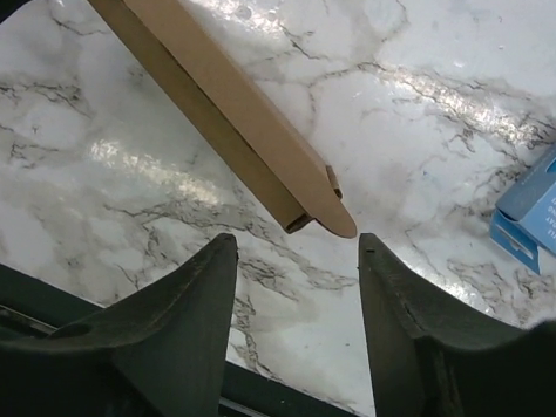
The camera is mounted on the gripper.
The distance from the camera to the spot at pixel column 373, row 203 is 26 cm.
The camera is separated from the spot at pixel column 519, row 80 by 24 cm.
Straight-line distance, the spot at pixel column 412, row 179 to the spot at pixel column 454, row 357: 22 cm.
The estimated depth of the spot at pixel column 20, row 118 from the camera is 27 cm.
The spot at pixel column 412, row 179 lies at roughly 26 cm from the camera.
Comparing the spot at pixel column 112, row 89 with the spot at pixel column 454, row 357, the nearer to the camera is the spot at pixel column 454, row 357.
The spot at pixel column 344, row 135 has a depth from the camera of 26 cm.
